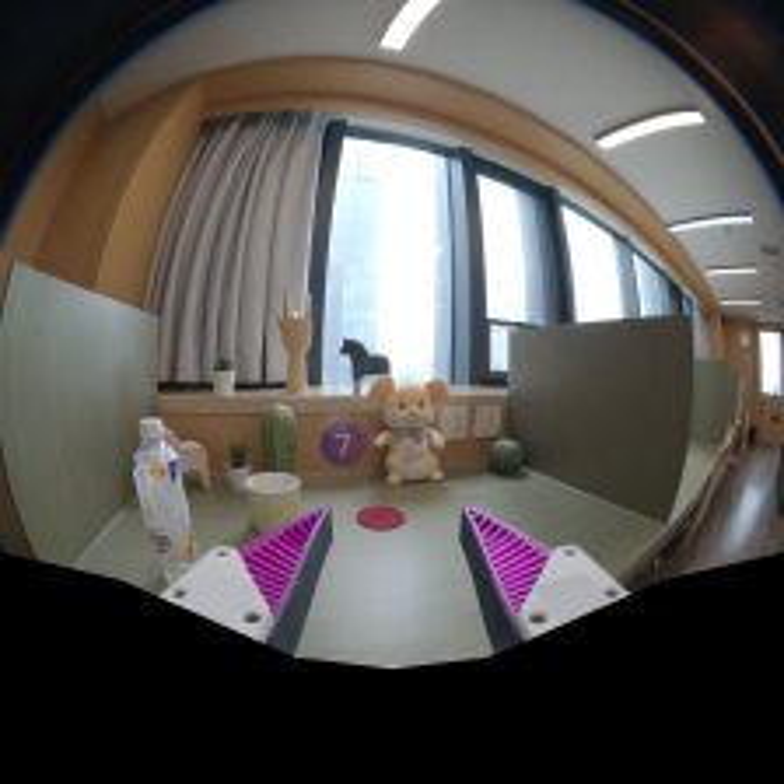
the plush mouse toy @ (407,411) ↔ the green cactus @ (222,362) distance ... 47 cm
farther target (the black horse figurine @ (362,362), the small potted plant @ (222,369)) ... the black horse figurine
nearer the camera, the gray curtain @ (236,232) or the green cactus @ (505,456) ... the green cactus
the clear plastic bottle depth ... 24 cm
